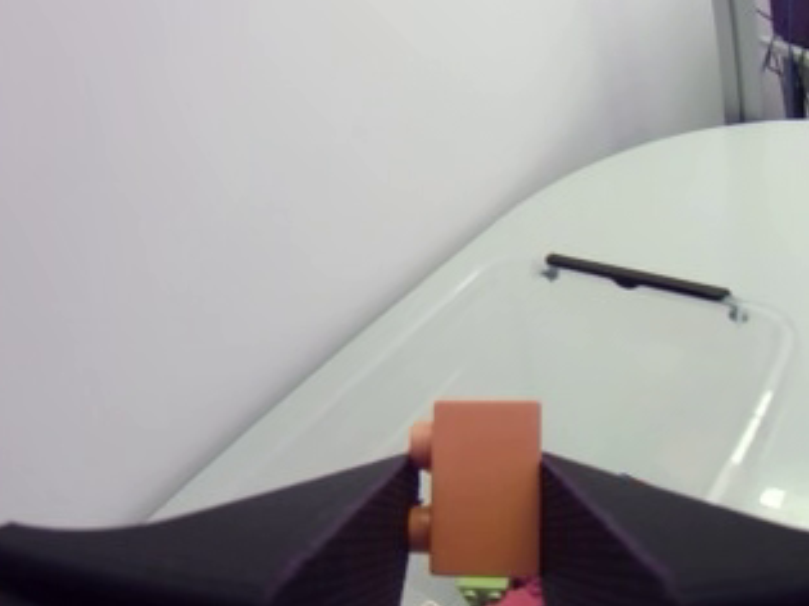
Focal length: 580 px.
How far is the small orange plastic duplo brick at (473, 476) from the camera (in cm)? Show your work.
Real size ≈ 3.3 cm
Edge pixels: (473, 401), (473, 579)
Size in the image = 579 - 401 = 178 px
Distance = focal length · real size / size in the image = 580 · 3.3 / 178 = 10.8 cm
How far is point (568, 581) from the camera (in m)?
0.079
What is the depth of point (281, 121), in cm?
52.8
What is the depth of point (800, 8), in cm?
103.6
